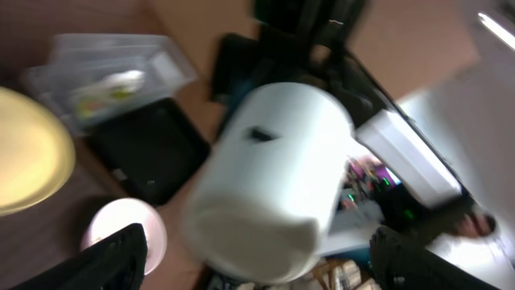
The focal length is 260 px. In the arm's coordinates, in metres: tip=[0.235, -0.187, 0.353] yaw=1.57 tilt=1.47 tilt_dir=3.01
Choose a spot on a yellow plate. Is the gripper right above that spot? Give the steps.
Yellow plate: pixel (36, 144)
Going straight down, the gripper lands at: (256, 237)
Offset right in the picture ≈ -0.096 m
Offset up in the picture ≈ 0.253 m
Picture right, in the arm's axes = (cos(yaw), sin(yaw)) = (cos(1.57), sin(1.57)) = (0.001, 1.000)
Picture up, in the arm's axes = (-sin(yaw), cos(yaw)) = (-1.000, 0.001)
Move = offset right * picture right + offset up * picture up = -0.096 * (0.001, 1.000) + 0.253 * (-1.000, 0.001) = (-0.253, -0.096) m
New position = tip + move = (0.235, -0.187) + (-0.253, -0.096) = (-0.018, -0.283) m
Distance to move = sqrt((-0.253)^2 + (-0.096)^2) = 0.271 m
Lined up (within 0.02 m)? 0.271 >= 0.02, so no
